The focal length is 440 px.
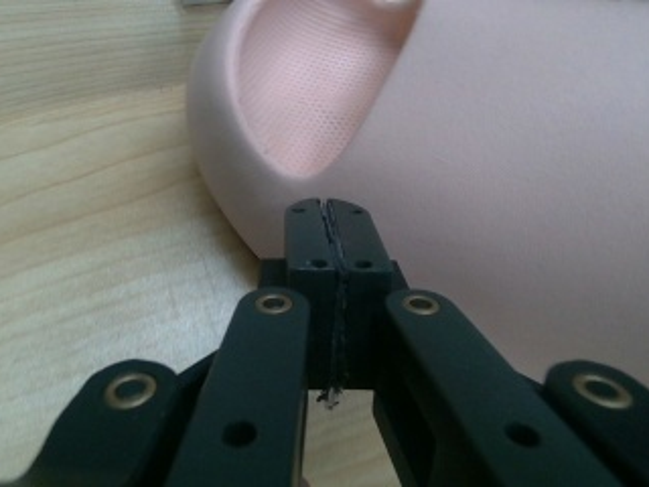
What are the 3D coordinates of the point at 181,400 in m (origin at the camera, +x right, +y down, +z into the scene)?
(-0.021, 0.023, 0.062)

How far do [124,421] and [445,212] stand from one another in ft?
0.265

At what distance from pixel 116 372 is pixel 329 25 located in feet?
0.393

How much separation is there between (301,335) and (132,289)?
0.240 ft

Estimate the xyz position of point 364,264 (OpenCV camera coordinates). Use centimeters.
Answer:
(0.7, 0.4, 8.5)

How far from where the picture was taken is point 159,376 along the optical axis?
0.062 m

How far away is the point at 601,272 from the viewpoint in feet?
0.312

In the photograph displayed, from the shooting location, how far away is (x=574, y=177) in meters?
0.096

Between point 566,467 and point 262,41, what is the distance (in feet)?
0.412

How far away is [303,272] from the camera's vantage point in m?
0.082

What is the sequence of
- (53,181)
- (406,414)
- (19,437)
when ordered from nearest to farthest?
(406,414), (19,437), (53,181)

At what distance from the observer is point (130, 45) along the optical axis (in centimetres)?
16.1

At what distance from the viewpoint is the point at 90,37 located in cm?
15.7

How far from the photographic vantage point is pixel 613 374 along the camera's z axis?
2.58 inches

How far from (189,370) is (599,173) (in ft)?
0.292

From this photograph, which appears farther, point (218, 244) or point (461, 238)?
point (218, 244)

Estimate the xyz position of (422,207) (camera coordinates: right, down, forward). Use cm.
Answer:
(2.4, -0.9, 10.9)

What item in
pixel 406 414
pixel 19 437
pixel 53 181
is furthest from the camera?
pixel 53 181

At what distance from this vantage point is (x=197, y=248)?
13.2 centimetres

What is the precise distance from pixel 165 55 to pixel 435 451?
0.161m

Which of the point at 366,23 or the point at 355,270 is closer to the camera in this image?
the point at 355,270

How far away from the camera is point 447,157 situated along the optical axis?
0.106m

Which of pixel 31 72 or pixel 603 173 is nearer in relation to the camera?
pixel 603 173
